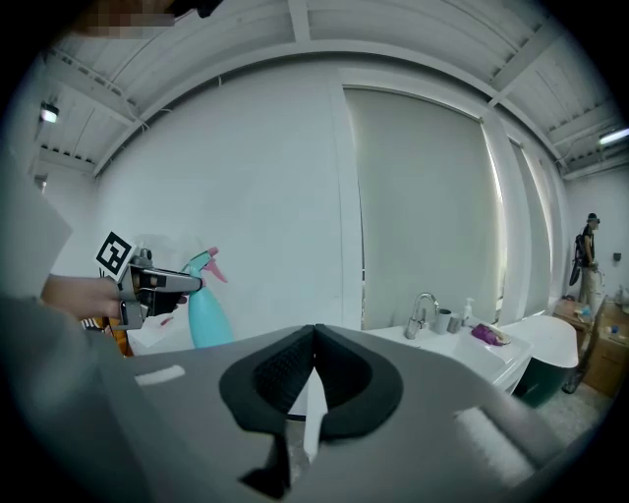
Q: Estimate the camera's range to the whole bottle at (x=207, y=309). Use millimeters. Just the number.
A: 226
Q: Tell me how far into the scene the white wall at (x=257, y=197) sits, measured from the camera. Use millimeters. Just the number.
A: 688
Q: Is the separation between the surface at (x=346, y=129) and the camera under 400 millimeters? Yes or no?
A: no
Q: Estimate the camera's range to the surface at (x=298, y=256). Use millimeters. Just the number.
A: 683
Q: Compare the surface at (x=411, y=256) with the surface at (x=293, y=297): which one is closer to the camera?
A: surface at (x=293, y=297)
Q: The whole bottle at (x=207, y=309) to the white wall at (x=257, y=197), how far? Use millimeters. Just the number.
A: 603
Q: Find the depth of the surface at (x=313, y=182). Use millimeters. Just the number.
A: 672
